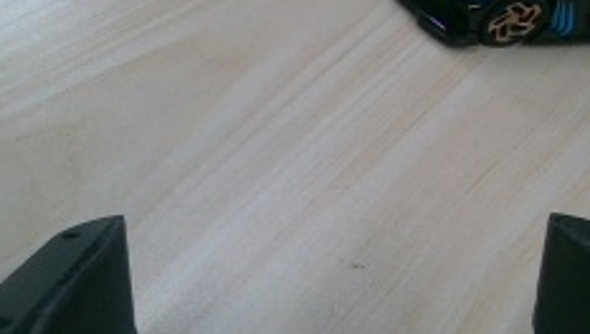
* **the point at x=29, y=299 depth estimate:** 6.6 cm.
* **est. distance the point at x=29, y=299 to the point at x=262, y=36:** 12.7 cm.
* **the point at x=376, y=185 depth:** 15.3 cm.
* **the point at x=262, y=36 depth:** 17.8 cm.
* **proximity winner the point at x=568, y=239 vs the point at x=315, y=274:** The point at x=568, y=239.
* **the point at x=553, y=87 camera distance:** 18.7 cm.
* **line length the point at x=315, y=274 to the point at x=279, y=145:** 3.9 cm.
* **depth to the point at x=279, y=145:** 15.5 cm.
